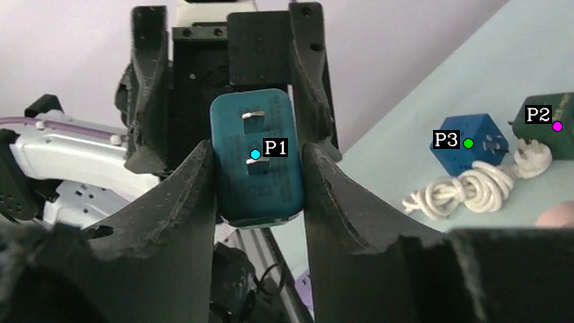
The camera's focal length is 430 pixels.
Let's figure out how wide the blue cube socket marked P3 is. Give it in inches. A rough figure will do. I'd estimate 3 inches.
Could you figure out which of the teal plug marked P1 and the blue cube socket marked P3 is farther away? That's the blue cube socket.
